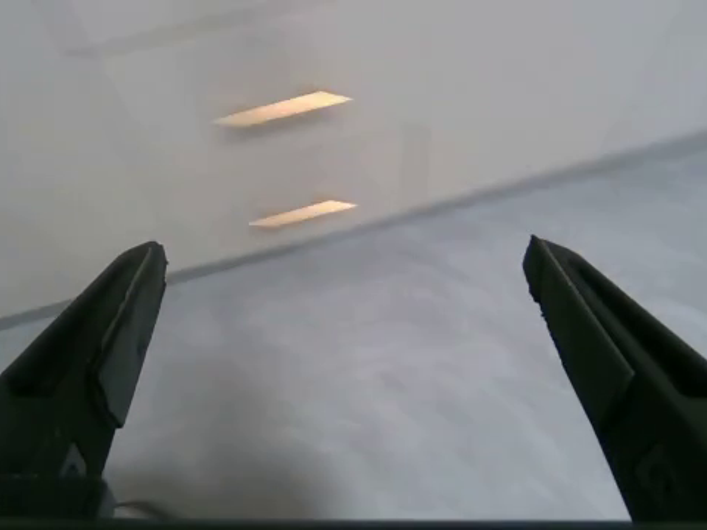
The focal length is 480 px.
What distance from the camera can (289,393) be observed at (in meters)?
0.85

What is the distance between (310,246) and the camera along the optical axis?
3.247ft

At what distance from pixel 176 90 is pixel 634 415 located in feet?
2.08

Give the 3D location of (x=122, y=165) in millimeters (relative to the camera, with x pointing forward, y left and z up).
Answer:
(672, 335, 145)

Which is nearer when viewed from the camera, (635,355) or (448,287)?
(635,355)

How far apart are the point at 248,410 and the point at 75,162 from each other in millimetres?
489

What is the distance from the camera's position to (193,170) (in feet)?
2.37

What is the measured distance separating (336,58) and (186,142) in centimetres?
24.2

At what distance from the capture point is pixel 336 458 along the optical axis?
0.81 metres

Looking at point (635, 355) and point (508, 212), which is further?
point (508, 212)

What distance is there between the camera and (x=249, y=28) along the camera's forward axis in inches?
22.35

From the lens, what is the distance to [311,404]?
846 millimetres

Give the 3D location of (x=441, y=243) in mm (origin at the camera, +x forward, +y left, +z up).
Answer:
(997, -175, 44)

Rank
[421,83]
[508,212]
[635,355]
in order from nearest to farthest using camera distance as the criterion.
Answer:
1. [635,355]
2. [421,83]
3. [508,212]

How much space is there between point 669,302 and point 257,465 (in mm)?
814

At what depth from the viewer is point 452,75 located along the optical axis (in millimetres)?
756

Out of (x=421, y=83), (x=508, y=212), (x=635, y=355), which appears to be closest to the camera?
(x=635, y=355)

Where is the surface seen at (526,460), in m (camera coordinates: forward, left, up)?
(0.816, -0.282, -0.321)

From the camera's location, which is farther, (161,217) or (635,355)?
(161,217)

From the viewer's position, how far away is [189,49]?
0.56 meters

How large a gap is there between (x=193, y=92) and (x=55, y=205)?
0.952 feet

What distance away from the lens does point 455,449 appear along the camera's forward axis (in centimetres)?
82.2

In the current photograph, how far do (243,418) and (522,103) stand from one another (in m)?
0.74
